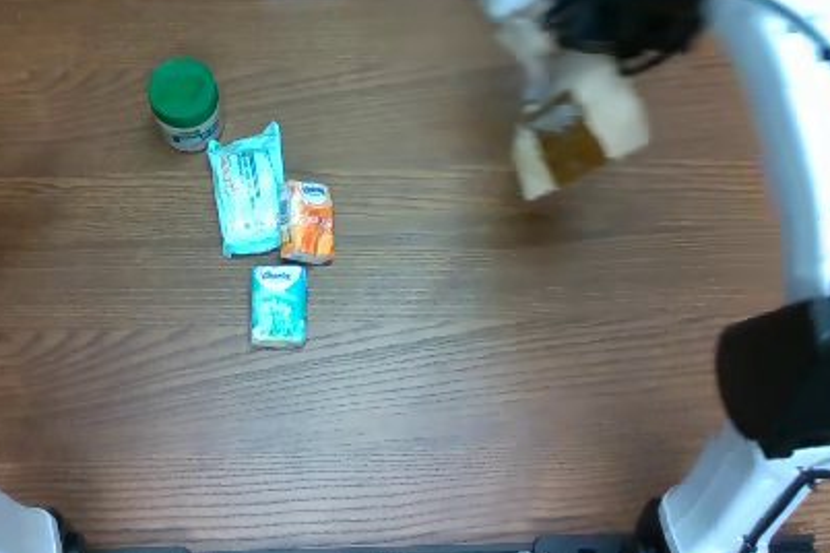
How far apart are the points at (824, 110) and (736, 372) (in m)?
0.148
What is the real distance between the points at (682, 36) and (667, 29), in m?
0.012
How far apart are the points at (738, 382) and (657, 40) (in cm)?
26.9
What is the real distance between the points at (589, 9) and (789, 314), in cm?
29.0
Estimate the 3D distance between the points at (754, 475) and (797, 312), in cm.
15.7
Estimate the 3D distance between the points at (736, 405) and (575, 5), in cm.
29.3
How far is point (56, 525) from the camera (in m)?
0.687
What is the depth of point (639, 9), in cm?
62.5
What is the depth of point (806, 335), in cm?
43.4
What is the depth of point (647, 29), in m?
0.647
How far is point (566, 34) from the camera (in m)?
0.659
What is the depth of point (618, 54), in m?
0.693
